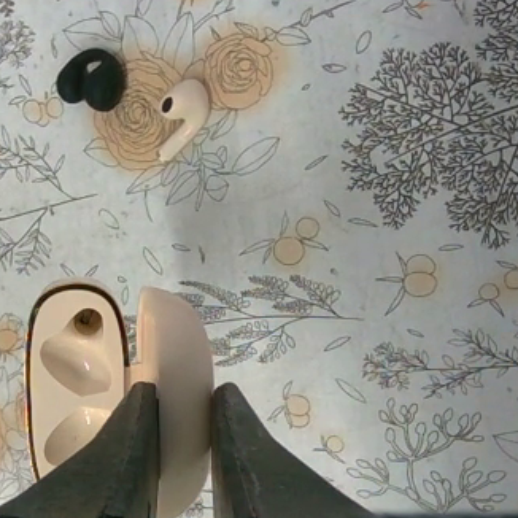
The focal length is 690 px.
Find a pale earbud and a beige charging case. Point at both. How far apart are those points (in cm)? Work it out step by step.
Pale earbud: at (185, 104), depth ≈ 24.0 cm
Beige charging case: at (81, 377), depth ≈ 15.5 cm
Gap in the image plane ≈ 9.1 cm
Depth gap = 24.0 - 15.5 = 8.5 cm
Distance = √(gap in the image plane² + depth gap²) = √(9.1² + 8.5²) = 12.5 cm
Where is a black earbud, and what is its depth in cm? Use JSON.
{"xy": [91, 80], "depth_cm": 25.5}
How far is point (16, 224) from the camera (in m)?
0.296
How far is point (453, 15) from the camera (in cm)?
21.6
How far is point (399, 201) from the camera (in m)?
0.235
